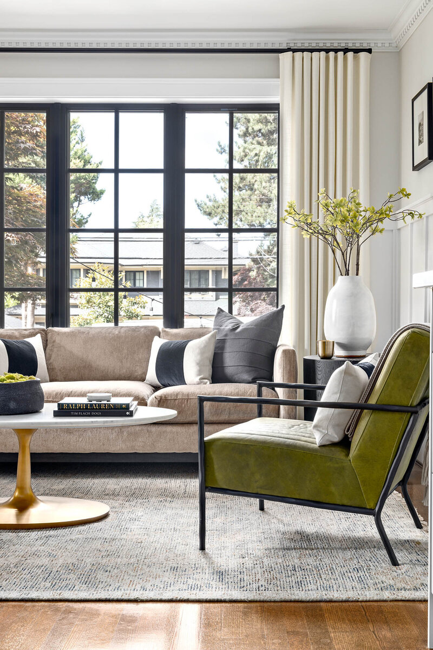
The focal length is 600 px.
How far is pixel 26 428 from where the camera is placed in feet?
7.97

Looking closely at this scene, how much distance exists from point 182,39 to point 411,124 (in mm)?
1700

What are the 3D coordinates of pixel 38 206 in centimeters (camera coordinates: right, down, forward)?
(-131, -88, 441)

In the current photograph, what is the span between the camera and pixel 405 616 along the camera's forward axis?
1.76 meters

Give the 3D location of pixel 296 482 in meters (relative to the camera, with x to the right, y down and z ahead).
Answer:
(0.29, 0.57, 2.14)

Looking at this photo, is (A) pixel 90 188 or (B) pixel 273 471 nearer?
(B) pixel 273 471

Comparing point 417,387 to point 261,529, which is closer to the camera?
point 417,387

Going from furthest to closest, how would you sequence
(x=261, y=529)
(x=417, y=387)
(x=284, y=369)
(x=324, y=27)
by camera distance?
1. (x=324, y=27)
2. (x=284, y=369)
3. (x=261, y=529)
4. (x=417, y=387)

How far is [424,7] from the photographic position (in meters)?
3.62

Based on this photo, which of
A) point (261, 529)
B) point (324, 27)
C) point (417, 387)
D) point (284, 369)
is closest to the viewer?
point (417, 387)

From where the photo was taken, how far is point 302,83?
4.20 metres

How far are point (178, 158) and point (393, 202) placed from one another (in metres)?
1.59

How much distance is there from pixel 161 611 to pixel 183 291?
2884 mm

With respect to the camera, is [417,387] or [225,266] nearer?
[417,387]

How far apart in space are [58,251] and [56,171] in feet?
1.91

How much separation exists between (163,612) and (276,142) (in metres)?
3.49

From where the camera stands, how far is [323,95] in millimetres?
4176

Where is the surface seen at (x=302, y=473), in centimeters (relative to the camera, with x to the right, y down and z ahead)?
(31, 53, 213)

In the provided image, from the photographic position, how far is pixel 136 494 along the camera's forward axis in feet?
9.75

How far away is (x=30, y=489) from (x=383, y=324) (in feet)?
8.82

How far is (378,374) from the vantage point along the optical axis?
2.16 meters

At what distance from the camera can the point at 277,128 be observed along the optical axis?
4406 mm

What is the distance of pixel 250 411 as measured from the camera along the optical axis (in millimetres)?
3332
